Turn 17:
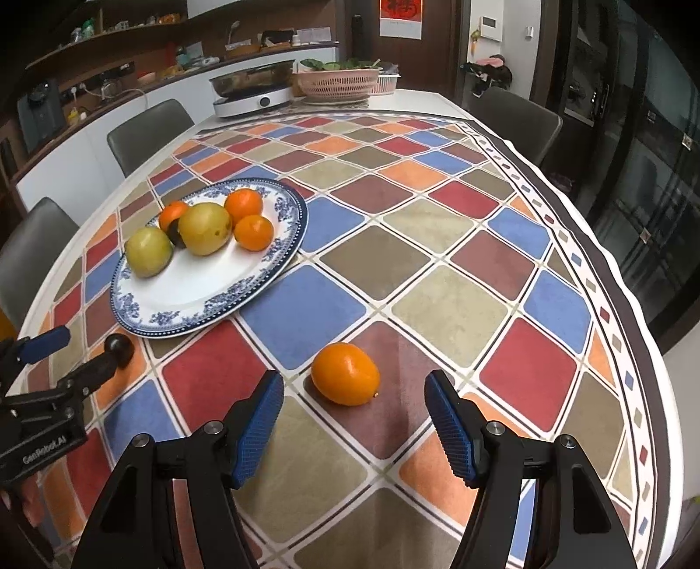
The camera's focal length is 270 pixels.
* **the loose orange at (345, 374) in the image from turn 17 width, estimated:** 37 mm
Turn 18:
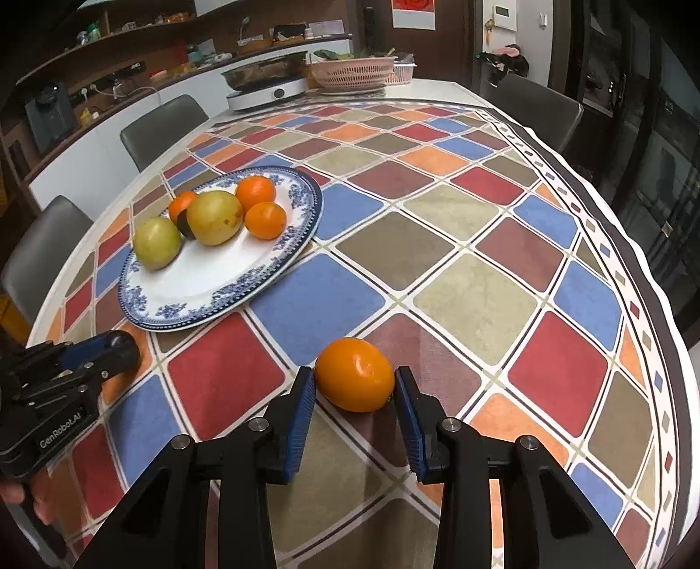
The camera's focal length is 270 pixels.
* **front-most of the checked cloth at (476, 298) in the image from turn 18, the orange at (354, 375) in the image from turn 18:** the orange
